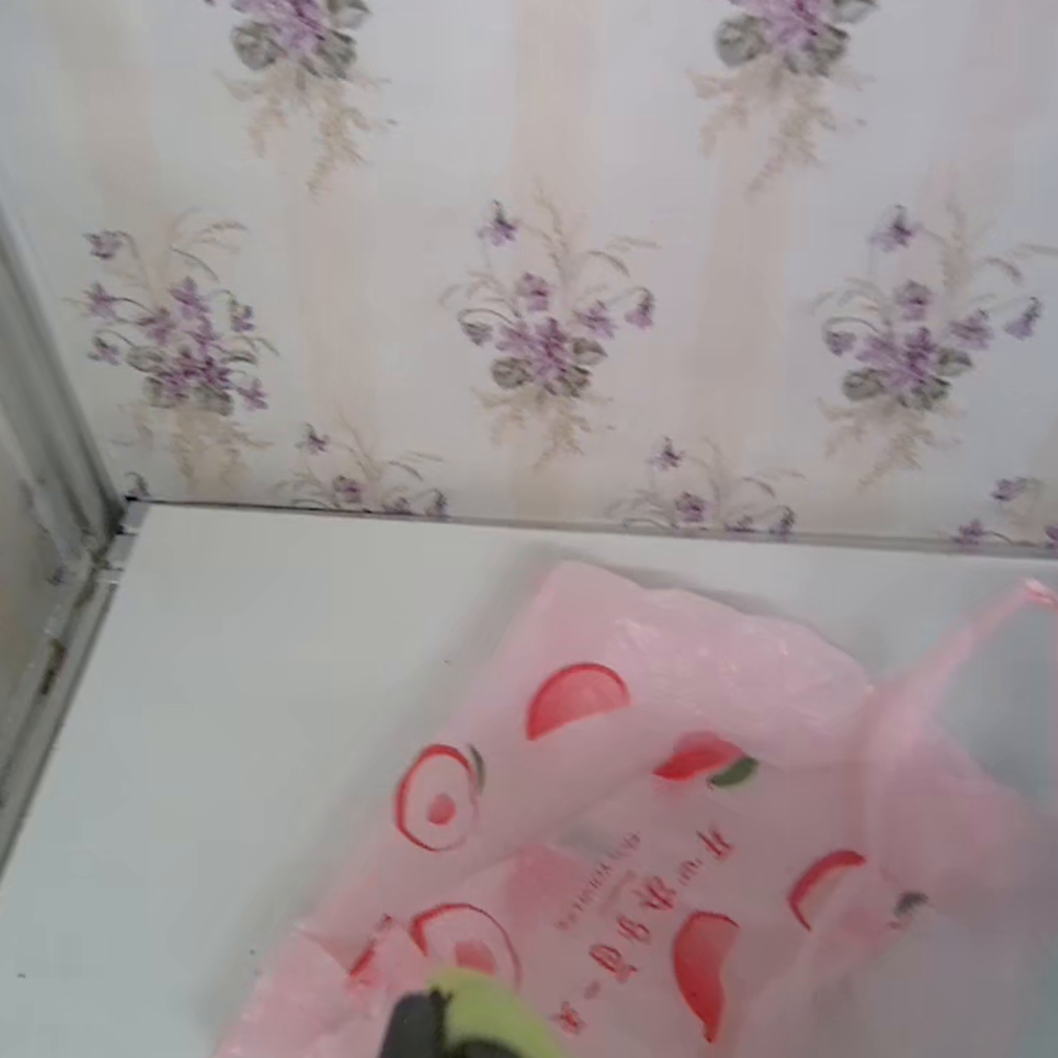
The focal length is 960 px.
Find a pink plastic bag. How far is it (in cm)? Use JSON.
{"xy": [690, 828], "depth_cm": 49.2}
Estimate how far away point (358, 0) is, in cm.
43.0
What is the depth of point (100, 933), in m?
0.473
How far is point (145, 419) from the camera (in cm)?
61.5
